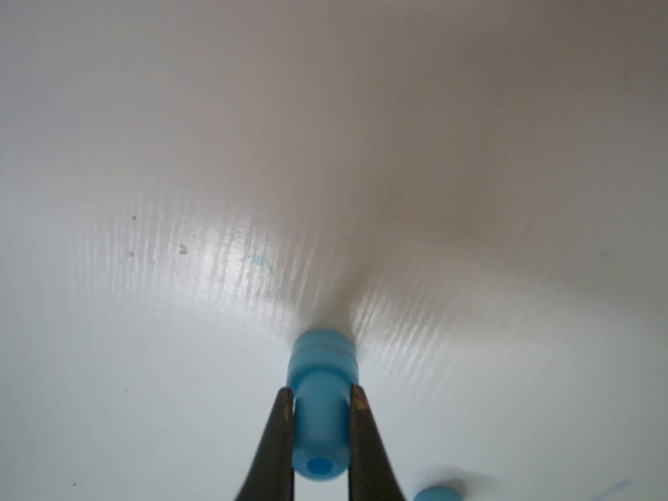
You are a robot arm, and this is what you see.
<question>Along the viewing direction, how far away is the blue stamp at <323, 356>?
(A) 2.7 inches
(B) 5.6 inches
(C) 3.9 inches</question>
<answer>C</answer>
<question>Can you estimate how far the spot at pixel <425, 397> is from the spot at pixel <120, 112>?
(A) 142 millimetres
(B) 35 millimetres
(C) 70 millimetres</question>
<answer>A</answer>
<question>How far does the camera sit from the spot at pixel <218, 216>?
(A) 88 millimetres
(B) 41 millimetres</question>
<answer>A</answer>
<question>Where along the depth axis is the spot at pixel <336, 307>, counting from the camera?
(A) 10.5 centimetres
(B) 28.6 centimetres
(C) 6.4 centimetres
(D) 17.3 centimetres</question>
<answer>A</answer>
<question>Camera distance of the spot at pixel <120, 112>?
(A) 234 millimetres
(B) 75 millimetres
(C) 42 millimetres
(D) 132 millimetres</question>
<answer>B</answer>
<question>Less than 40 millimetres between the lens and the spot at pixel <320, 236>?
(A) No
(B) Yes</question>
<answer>A</answer>
